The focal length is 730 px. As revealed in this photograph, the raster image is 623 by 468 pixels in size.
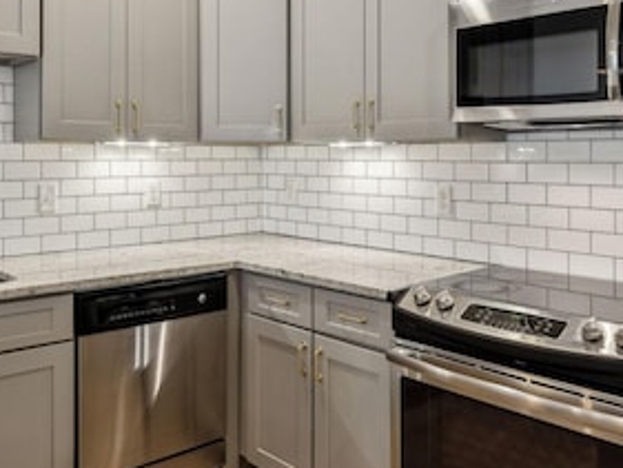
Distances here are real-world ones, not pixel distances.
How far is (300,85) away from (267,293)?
89 cm

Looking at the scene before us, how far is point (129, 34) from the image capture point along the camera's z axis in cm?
289

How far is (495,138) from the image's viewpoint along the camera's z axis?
2.66 meters

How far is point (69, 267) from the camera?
9.04 feet

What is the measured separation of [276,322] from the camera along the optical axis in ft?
9.15

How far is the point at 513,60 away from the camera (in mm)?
2249

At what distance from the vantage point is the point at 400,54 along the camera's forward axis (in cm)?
265

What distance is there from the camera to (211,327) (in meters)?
2.89

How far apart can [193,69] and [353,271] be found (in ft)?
3.81

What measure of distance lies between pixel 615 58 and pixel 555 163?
667 millimetres

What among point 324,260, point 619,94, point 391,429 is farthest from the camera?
point 324,260

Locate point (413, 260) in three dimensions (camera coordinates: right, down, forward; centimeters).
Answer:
(41, 10, 296)

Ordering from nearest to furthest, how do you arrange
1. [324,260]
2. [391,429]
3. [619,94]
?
1. [619,94]
2. [391,429]
3. [324,260]

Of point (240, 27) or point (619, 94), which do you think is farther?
point (240, 27)

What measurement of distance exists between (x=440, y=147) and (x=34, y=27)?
1650 mm

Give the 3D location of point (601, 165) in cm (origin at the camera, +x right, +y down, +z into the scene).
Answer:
(98, -24, 249)

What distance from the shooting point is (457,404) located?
217 centimetres

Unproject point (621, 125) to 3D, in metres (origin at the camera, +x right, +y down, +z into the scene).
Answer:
(0.99, -0.35, 2.35)

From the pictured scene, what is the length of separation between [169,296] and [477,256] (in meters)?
1.19

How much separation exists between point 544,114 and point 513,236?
2.23 ft

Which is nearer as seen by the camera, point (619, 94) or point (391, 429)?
point (619, 94)

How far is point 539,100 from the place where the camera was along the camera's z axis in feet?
7.16
